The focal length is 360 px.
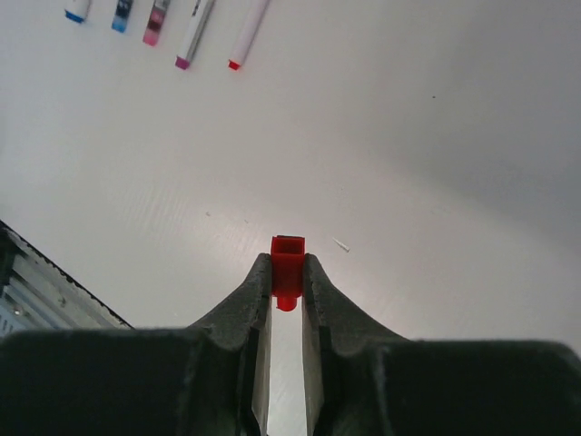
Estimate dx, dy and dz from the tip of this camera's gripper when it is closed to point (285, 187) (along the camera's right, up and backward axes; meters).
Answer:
(-0.004, 0.039, -0.114)

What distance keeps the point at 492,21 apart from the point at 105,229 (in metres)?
0.34

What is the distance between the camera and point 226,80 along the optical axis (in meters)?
0.27

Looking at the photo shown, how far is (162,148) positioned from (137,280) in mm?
125

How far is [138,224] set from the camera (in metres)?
0.32

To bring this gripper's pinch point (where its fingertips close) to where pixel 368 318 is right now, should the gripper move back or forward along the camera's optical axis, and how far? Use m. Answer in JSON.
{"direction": "back", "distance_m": 0.066}

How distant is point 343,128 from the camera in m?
0.24

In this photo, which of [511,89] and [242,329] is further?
[511,89]

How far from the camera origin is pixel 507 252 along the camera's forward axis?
0.709 ft

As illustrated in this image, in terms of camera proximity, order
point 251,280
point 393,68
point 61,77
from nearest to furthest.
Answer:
point 251,280
point 393,68
point 61,77

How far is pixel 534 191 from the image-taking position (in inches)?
8.15

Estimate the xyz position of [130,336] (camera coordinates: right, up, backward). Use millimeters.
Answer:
(-16, -12, -35)

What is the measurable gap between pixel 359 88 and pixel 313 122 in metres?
0.04

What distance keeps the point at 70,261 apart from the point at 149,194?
5.05 inches

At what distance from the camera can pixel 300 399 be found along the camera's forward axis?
0.28 m

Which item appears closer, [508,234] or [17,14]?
[508,234]

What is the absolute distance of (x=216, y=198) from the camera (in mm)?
286

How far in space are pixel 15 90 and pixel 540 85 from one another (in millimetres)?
455

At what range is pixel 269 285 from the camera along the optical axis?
11.2 centimetres

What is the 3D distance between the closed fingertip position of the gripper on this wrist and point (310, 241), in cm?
11.3

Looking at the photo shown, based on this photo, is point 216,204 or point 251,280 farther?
point 216,204

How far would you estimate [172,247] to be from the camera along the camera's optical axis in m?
0.31

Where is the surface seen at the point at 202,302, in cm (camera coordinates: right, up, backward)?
(-7.8, -7.2, -30.4)

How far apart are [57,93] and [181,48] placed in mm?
154

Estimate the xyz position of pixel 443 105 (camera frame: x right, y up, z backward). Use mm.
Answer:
(93, 70, -219)

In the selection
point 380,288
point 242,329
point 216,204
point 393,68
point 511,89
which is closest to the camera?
point 242,329

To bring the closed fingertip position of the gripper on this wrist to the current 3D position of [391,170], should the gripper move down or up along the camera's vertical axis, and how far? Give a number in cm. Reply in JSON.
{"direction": "up", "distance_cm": 4.8}
